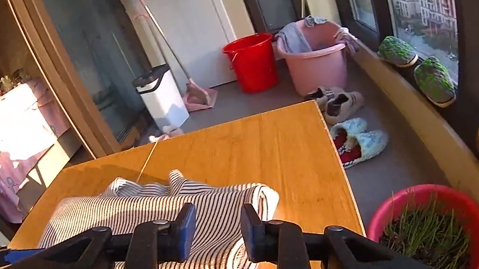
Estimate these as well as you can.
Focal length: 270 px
- the red bucket seen at x=250, y=55 breadth: 0.9ft
- viewer distance to the red bucket seen at x=250, y=55: 5.3ft
